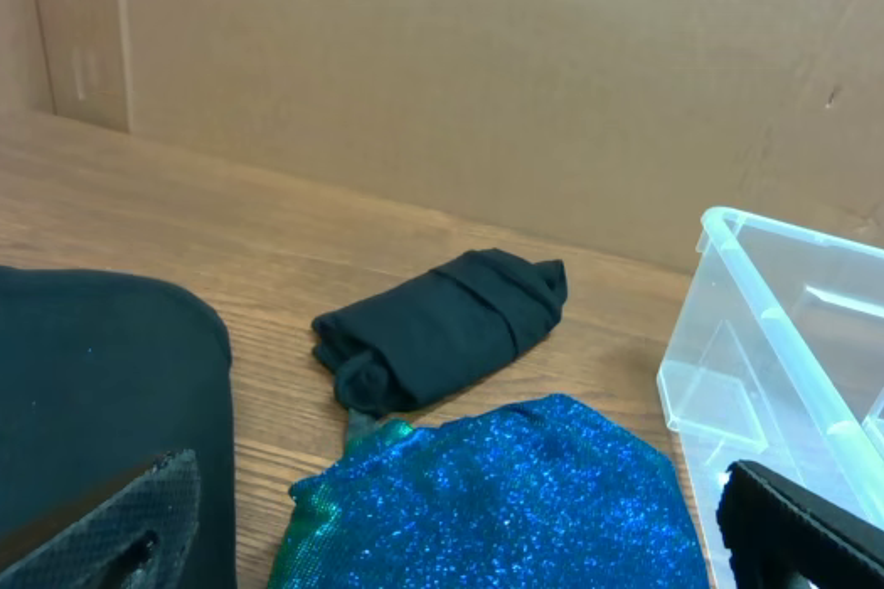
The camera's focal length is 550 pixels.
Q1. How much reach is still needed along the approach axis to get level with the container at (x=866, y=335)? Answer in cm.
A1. about 26.7cm

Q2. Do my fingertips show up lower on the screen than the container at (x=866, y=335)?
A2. yes

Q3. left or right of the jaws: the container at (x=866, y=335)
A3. right

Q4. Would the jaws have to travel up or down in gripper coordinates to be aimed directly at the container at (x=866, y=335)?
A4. down

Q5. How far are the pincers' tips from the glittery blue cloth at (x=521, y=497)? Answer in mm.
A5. about 134mm

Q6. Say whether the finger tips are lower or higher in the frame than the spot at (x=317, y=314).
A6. lower

